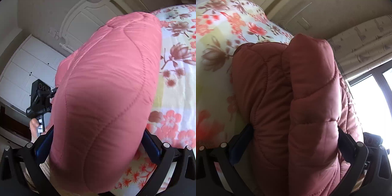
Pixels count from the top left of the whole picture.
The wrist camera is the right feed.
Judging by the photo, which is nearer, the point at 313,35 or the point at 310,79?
the point at 310,79

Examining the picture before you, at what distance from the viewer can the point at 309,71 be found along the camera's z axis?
0.070 m

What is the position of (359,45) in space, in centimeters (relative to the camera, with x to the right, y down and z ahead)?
(71.9, -57.4, 69.5)

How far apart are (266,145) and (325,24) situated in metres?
1.330

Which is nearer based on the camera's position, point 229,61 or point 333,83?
point 333,83

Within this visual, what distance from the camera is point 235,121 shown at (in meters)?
0.100

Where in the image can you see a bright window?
(382,105)

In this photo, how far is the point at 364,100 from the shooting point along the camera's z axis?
1.023 metres

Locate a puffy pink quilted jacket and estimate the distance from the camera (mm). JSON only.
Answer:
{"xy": [286, 84], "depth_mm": 90}

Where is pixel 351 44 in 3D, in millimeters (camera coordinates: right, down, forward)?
(652, -601, 771)

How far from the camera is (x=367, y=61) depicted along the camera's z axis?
1.925ft

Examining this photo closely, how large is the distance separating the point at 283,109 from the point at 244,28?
0.245 meters

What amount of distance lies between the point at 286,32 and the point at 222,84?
437 mm

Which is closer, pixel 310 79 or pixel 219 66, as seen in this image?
pixel 310 79

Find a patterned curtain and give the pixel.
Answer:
[375, 34]

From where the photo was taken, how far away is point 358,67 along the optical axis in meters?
0.643

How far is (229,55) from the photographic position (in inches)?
4.74

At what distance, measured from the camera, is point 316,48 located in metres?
0.068

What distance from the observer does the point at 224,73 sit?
108mm

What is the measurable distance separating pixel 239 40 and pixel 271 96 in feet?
0.550

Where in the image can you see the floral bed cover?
(201, 63)
